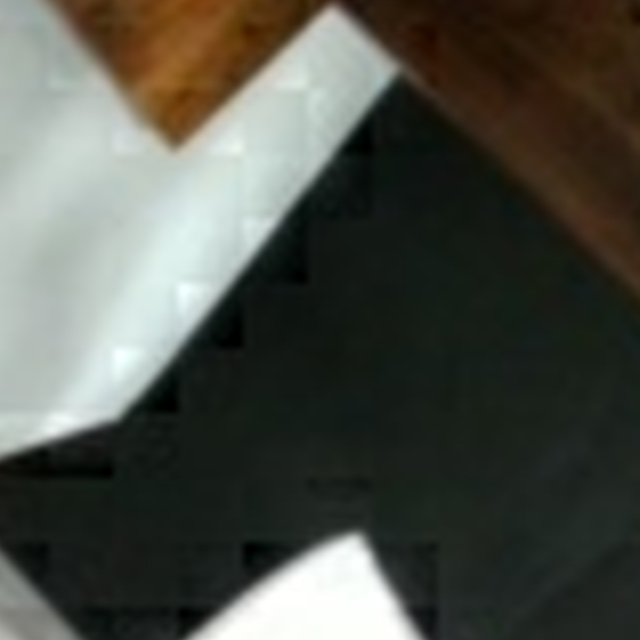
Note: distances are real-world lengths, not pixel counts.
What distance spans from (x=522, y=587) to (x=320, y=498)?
124 millimetres

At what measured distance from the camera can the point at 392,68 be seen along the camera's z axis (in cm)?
52.9

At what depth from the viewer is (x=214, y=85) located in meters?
0.375

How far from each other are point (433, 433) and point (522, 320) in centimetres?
8.0

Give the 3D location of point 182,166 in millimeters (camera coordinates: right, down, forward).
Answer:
(-49, -55, 441)

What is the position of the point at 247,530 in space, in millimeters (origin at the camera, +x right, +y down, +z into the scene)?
(-42, 123, 713)

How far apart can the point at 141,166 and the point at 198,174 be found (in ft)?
0.139

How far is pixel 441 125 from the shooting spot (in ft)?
2.138

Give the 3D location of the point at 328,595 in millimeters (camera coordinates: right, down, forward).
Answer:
(2, 61, 271)

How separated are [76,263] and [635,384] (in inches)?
12.44

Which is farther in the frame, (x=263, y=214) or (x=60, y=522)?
(x=60, y=522)

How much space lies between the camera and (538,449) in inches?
25.38

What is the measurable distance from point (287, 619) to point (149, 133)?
0.198 metres

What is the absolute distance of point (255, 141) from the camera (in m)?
0.474

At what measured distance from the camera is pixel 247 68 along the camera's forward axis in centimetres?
38.3

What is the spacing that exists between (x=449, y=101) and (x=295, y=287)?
0.303m

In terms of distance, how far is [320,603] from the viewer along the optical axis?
268 millimetres

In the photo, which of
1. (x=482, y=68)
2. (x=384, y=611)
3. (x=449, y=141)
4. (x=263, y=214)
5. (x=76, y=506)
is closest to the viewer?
(x=384, y=611)

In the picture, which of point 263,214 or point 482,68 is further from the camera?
point 263,214

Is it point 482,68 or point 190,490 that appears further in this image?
point 190,490

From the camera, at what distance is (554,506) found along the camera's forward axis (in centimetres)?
64.4

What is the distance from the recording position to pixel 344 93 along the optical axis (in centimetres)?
50.8

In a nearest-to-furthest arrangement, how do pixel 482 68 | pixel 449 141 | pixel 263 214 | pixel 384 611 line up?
pixel 384 611 < pixel 482 68 < pixel 263 214 < pixel 449 141
